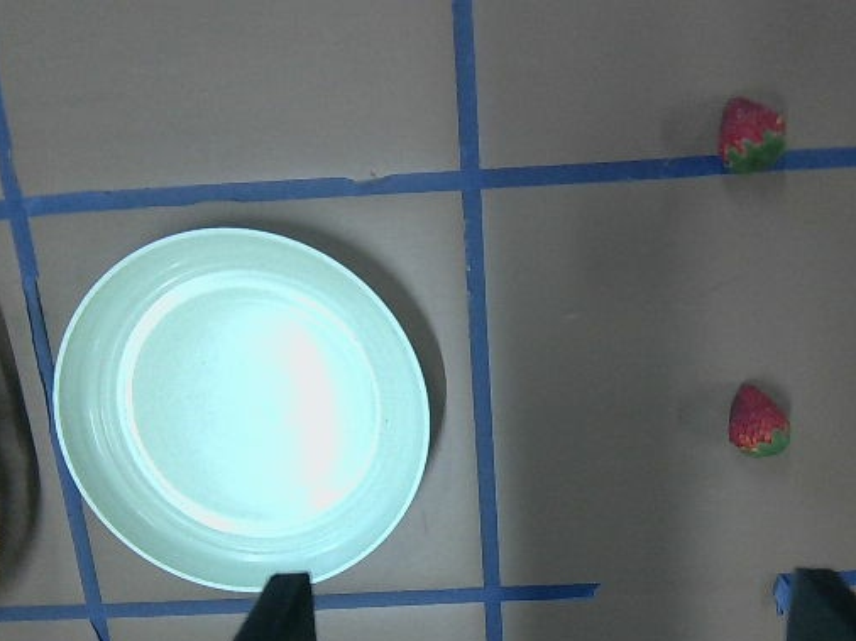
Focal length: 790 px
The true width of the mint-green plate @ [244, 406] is 19.7 centimeters.
